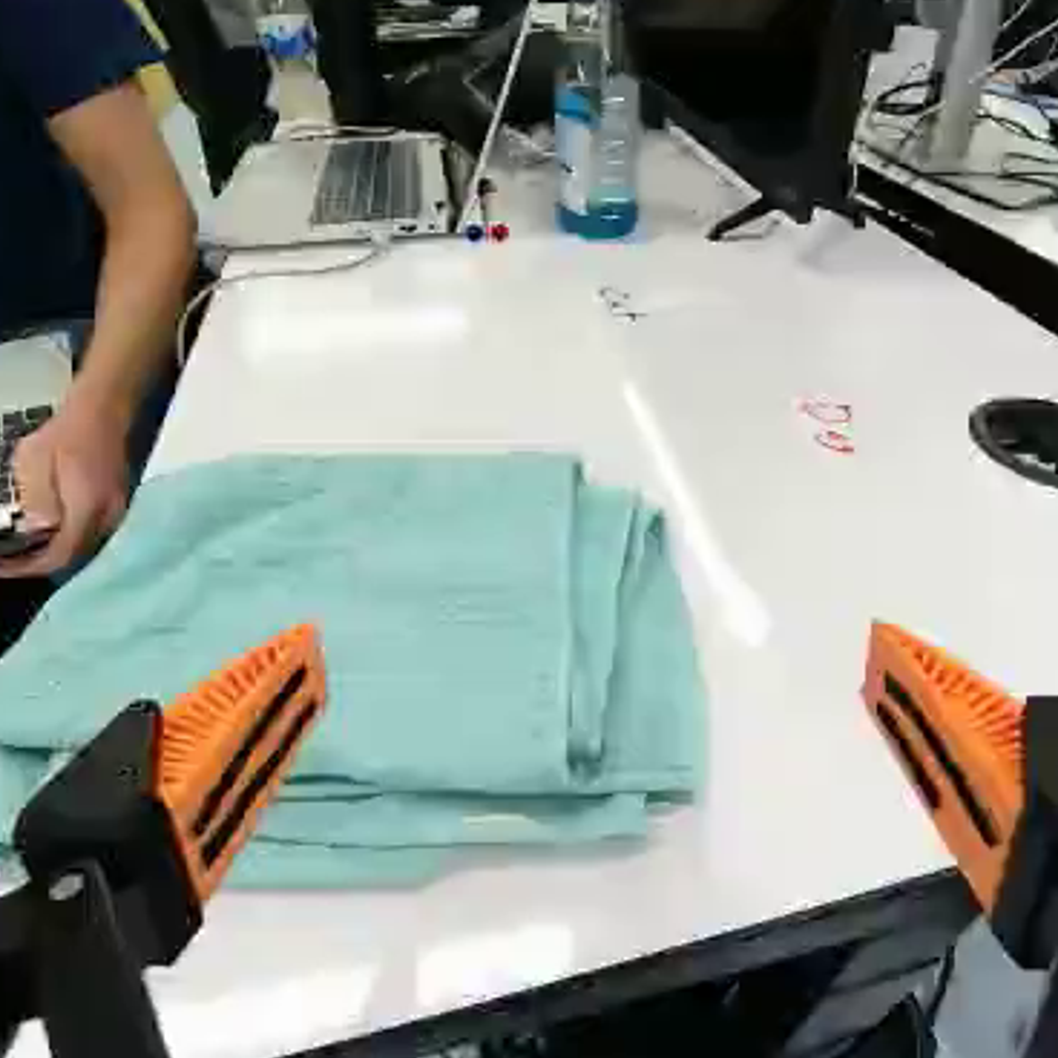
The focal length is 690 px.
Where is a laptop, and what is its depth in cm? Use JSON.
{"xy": [303, 191], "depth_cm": 68.2}
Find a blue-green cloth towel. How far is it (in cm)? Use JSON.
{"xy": [487, 593], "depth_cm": 28.4}
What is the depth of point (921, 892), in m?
0.205
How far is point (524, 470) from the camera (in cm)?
34.7
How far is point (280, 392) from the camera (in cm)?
41.9
